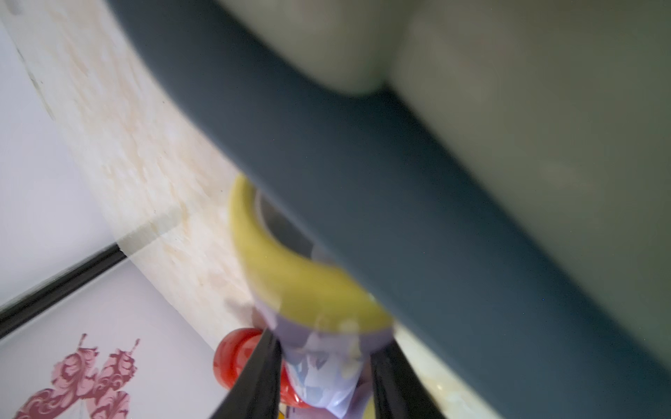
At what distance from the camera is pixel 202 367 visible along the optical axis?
1.676 ft

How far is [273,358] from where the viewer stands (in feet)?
0.250

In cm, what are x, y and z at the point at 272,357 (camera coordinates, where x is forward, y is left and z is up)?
(7.6, 1.8, -4.7)

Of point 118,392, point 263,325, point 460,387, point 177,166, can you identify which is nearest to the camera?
point 460,387

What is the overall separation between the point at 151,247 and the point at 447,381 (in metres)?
0.393

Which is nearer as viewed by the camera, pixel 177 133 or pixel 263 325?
pixel 177 133

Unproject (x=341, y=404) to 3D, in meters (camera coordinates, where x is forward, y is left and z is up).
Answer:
(0.103, -0.006, -0.082)

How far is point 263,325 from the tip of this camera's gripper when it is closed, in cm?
14.9

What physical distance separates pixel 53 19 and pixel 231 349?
25.3 cm

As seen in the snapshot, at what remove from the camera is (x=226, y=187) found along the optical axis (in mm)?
133

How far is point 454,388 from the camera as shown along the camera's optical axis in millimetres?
103

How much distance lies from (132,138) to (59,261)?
47.1cm

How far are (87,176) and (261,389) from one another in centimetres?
46.3

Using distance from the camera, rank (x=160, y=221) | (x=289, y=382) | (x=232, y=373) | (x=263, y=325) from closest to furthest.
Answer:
(x=289, y=382) → (x=232, y=373) → (x=263, y=325) → (x=160, y=221)

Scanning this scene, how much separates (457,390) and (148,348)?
0.620 meters

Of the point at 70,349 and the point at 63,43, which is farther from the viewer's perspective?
the point at 70,349

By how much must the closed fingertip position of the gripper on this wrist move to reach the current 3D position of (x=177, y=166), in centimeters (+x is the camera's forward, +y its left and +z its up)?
(6.1, 10.0, 7.4)

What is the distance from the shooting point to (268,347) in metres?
0.078

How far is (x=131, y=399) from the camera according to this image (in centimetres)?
44.8

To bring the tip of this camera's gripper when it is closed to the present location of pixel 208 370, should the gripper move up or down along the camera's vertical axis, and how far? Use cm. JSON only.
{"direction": "down", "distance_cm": 28.9}

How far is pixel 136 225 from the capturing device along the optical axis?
328 millimetres

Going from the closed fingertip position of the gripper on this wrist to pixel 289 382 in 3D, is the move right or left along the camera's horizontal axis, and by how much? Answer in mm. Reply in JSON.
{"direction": "left", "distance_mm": 22}

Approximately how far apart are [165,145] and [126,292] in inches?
21.95

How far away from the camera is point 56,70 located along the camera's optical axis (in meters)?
0.202

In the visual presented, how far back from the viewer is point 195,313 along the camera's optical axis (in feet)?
1.384

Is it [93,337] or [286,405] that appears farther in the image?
[93,337]

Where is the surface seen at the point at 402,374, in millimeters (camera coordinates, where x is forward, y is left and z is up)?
(66, -21, -45)
